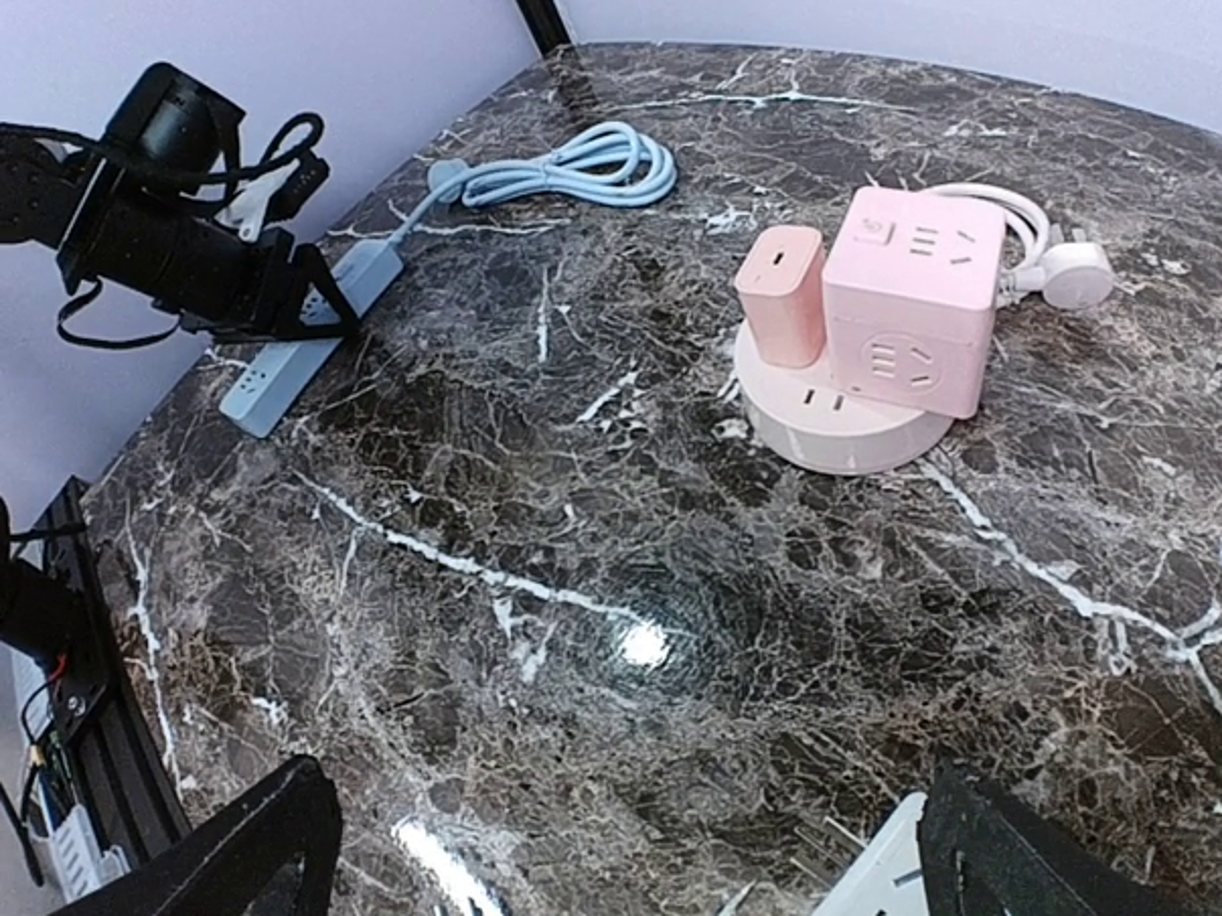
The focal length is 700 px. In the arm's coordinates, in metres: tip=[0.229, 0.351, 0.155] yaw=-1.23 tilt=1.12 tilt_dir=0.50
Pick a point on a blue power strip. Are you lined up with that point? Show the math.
Blue power strip: at (286, 367)
Going straight down, the gripper lands at: (765, 860)
Offset right in the image ≈ -0.288 m
Offset up in the image ≈ 0.296 m
Image right, in the arm's axes = (cos(yaw), sin(yaw)) = (cos(-1.23), sin(-1.23)) = (0.334, -0.942)
Image up, in the arm's axes = (-sin(yaw), cos(yaw)) = (0.942, 0.334)
Move = offset right × image right + offset up × image up = -0.288 × (0.334, -0.942) + 0.296 × (0.942, 0.334) = (0.183, 0.370) m
New position = tip + move = (0.229, 0.351) + (0.183, 0.370) = (0.412, 0.721) m
Distance to move = √(0.183² + 0.370²) = 0.413 m
Lined up (within 0.02 m)? 0.413 ≥ 0.02, so no
